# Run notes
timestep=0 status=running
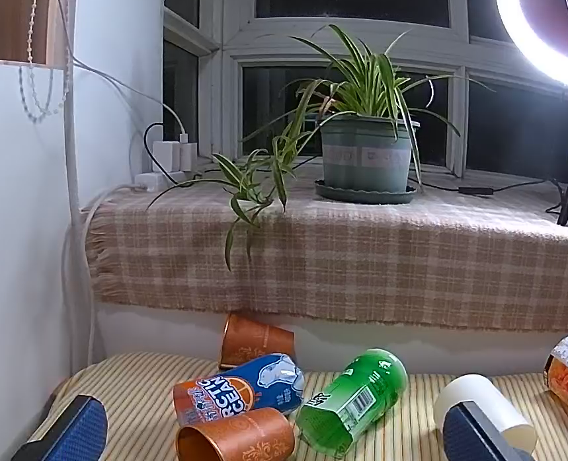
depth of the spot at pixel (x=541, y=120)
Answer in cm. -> 108.7 cm.
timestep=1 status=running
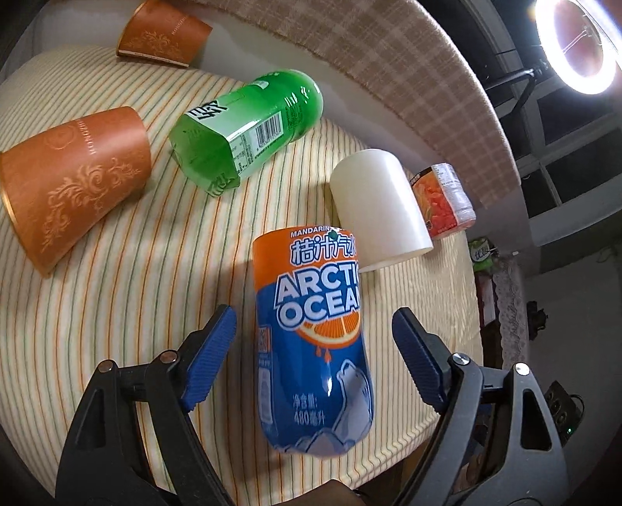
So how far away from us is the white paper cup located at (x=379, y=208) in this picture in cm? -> It's roughly 17.4 cm from the lens.
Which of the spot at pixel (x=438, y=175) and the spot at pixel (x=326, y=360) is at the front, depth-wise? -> The spot at pixel (x=326, y=360) is nearer the lens.
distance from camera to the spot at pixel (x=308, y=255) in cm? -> That's 10.5 cm.
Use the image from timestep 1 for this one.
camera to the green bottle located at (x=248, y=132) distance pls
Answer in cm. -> About 12.1 cm.
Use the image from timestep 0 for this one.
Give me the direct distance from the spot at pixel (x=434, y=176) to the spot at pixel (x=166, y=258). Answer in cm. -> approx 87.7 cm
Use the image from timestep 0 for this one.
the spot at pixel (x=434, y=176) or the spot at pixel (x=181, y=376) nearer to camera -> The spot at pixel (x=181, y=376), I think.
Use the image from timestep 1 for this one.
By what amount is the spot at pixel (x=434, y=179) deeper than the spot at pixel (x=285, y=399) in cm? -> Approximately 21.1 cm.
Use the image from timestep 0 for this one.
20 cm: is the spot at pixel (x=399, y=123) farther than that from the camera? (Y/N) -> Y
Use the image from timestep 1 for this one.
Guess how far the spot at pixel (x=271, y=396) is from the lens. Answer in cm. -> Looks like 9.1 cm.
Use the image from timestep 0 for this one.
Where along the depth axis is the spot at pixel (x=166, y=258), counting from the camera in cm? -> Estimated at 49.2 cm.
